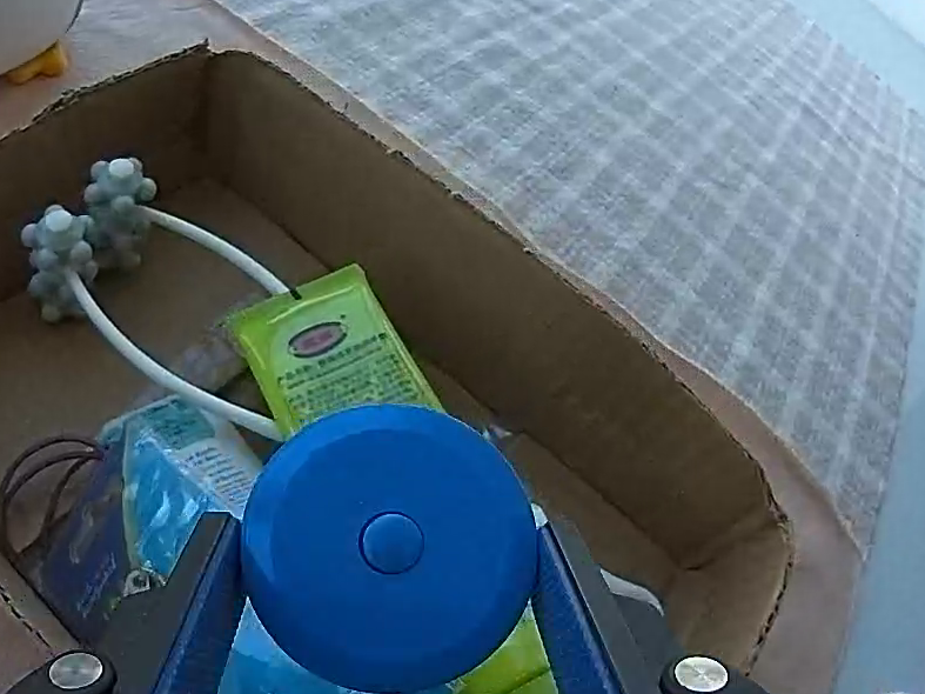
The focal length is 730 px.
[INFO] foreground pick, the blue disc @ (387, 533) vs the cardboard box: the blue disc
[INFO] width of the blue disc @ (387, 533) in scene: 1.9 inches
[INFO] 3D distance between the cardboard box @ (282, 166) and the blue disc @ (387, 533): 7.1 inches
